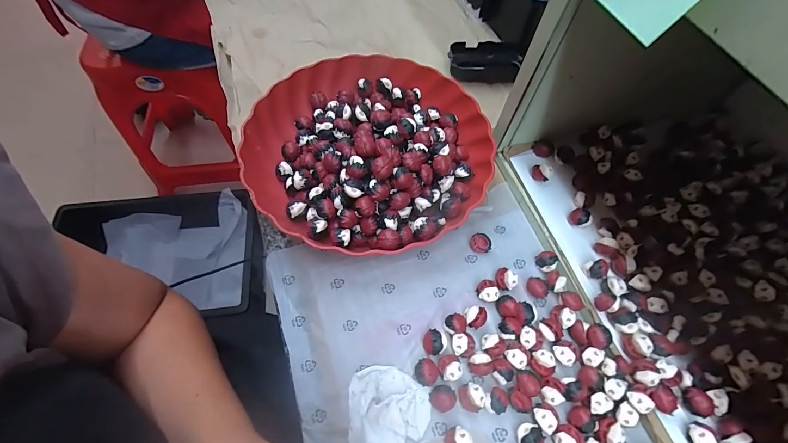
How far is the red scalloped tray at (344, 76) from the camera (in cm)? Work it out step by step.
Endpoints: (237, 150), (496, 150)
Real size ≈ 26.4 cm
Size in pixels = 496 - 237 = 259 px
Focal length ≈ 350 px
Depth = focal length × real size / size in pixels = 350 × 26.4 / 259 = 35.7 cm
